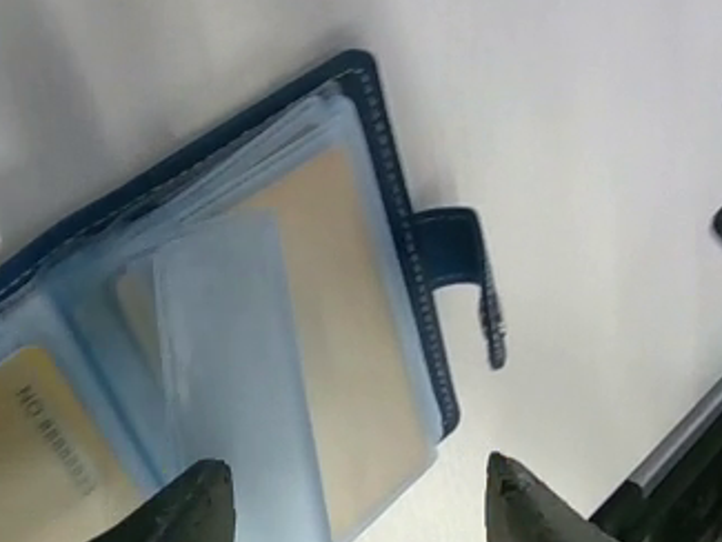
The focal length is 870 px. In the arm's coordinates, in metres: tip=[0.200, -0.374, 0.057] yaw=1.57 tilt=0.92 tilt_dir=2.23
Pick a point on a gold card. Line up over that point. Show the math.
Gold card: pixel (7, 478)
Going straight down, the gripper lands at: (294, 451)
Error right in the image ≈ -0.044 m
Error up in the image ≈ 0.003 m
Image right, in the arm's axes = (cos(yaw), sin(yaw)) = (cos(1.57), sin(1.57)) = (0.001, 1.000)
Image up, in the arm's axes = (-sin(yaw), cos(yaw)) = (-1.000, 0.001)
Move = error right * image right + error up * image up = -0.044 * (0.001, 1.000) + 0.003 * (-1.000, 0.001) = (-0.003, -0.044) m
Goal = tip + move = (0.200, -0.374) + (-0.003, -0.044) = (0.197, -0.418) m
Distance to move = sqrt((-0.003)^2 + (-0.044)^2) = 0.044 m
Lined up to begin with (within 0.02 m)? 0.044 >= 0.02, so no
